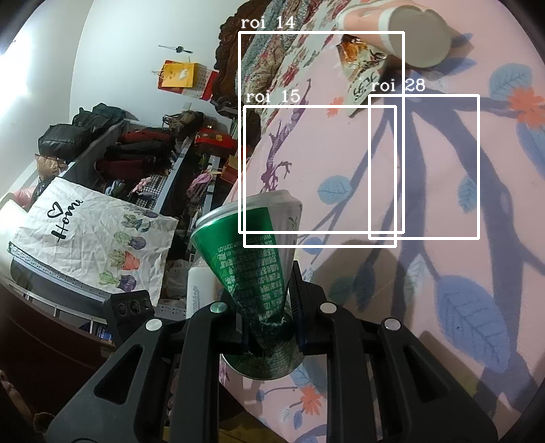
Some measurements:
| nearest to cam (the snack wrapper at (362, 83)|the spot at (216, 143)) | The snack wrapper at (362, 83). |
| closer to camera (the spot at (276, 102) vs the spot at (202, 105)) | The spot at (276, 102). |
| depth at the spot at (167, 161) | 1.80 m. |
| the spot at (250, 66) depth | 1.50 m. |
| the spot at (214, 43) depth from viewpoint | 1.57 m. |
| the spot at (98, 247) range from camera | 0.85 m. |
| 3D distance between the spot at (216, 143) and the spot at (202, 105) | 0.58 m. |
